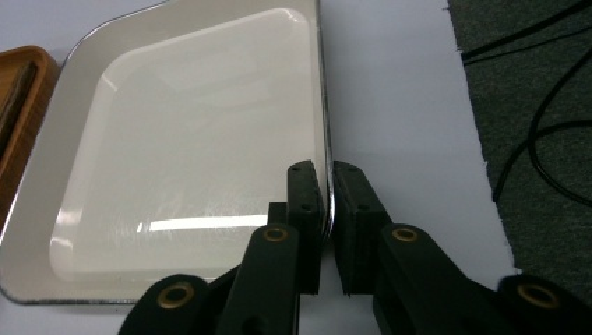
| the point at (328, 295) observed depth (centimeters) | 10.3 |
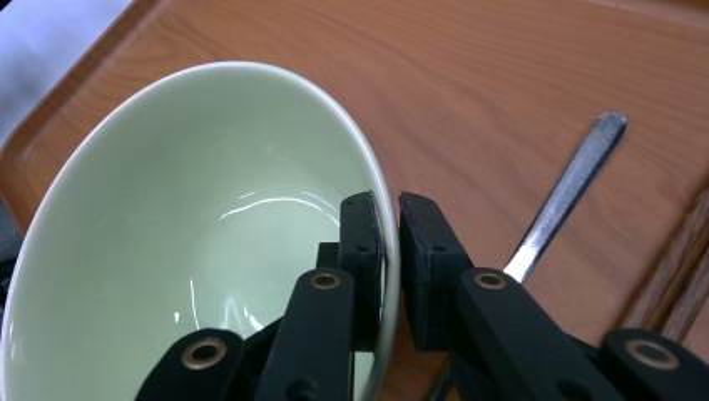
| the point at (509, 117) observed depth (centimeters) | 14.8 |
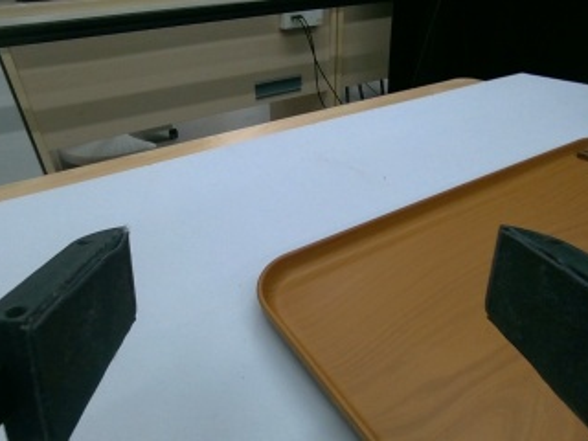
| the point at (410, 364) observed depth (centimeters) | 18.7 |
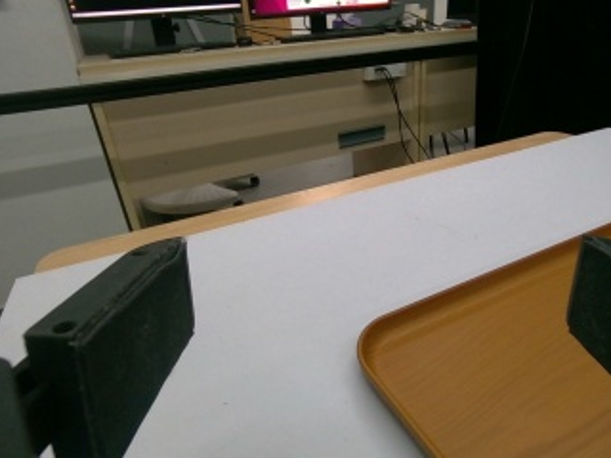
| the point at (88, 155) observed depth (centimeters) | 123.6 |
